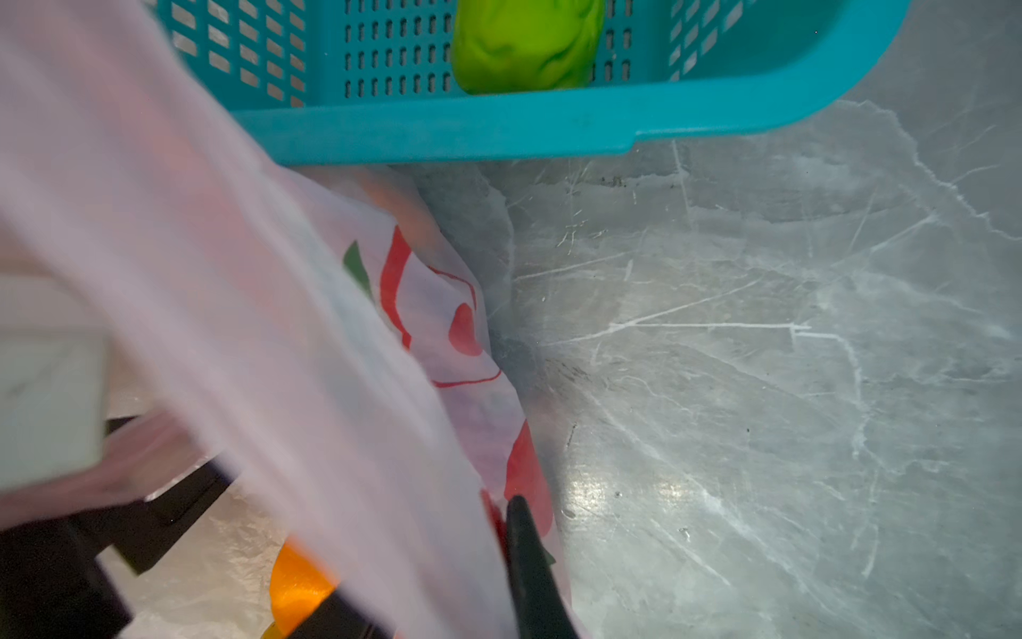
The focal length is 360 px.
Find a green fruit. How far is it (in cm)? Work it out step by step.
Location: (523, 45)
Endpoints: (452, 47), (596, 47)
Size in the image = 596 - 452 = 144 px
Real size ≈ 6.1 cm
Depth = focal length * real size / size in the image = 360 * 6.1 / 144 = 15.2 cm
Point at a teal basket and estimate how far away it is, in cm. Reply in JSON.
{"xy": [331, 76], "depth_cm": 21.8}
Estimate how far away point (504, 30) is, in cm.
13.9
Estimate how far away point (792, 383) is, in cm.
18.8
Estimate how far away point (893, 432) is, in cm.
18.2
